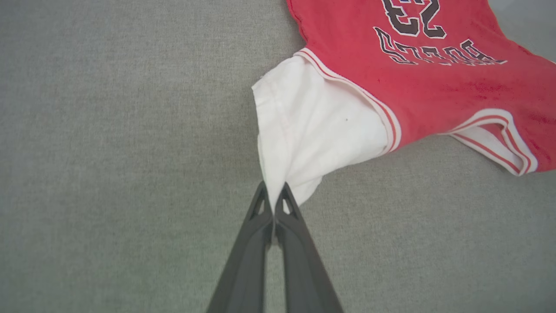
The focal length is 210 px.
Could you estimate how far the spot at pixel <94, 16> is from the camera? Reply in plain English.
Depth: 8.5 in.
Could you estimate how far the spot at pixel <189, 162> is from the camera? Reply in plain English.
Depth: 7.2 in.
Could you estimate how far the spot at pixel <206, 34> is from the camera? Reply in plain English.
Depth: 8.6 in.
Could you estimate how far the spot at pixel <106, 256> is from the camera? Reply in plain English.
Depth: 6.2 in.
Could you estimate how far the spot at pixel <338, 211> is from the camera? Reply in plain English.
Depth: 7.5 in.
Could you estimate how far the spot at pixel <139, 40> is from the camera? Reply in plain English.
Depth: 8.3 in.
